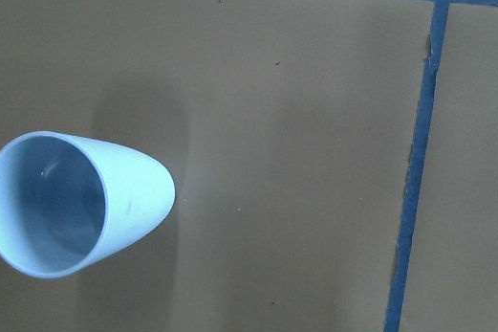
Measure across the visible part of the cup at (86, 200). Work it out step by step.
Actual size ≈ 6.9 cm
Endpoints: (86, 138), (86, 266)
Size in the image = 266 - 138 = 128 px
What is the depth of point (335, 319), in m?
0.317
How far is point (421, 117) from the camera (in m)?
0.307
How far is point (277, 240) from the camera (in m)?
0.323
